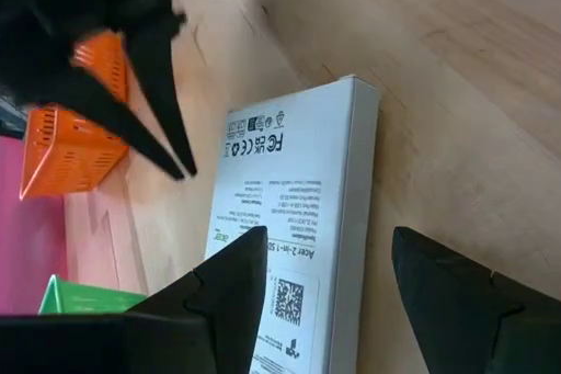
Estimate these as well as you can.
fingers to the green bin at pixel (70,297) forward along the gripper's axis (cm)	6.2
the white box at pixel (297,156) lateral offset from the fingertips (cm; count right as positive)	-1.1
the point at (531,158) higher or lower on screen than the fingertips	higher
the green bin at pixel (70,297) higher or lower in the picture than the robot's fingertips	lower
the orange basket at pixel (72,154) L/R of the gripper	left
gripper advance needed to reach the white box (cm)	1.9
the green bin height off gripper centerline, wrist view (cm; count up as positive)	-7.1
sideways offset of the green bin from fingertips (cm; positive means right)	-13.5
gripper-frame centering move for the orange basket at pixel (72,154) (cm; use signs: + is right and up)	-19.1, -2.1
